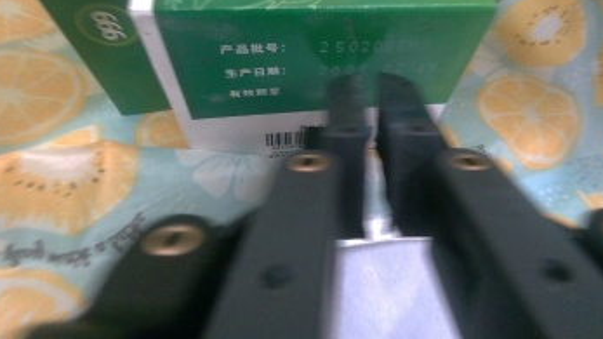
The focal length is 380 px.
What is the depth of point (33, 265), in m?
0.114
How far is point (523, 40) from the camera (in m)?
0.196
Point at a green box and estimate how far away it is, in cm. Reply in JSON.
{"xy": [277, 6], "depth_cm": 9.6}
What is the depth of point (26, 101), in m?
0.142
